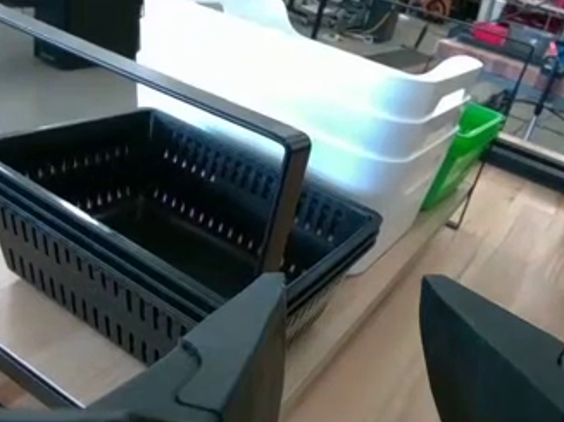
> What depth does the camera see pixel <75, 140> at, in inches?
11
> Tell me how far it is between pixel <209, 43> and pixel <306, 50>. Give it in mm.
62
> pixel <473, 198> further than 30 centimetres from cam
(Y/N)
Y
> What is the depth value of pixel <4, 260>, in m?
0.27
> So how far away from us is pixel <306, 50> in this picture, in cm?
28
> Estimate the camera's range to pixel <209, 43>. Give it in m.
0.31
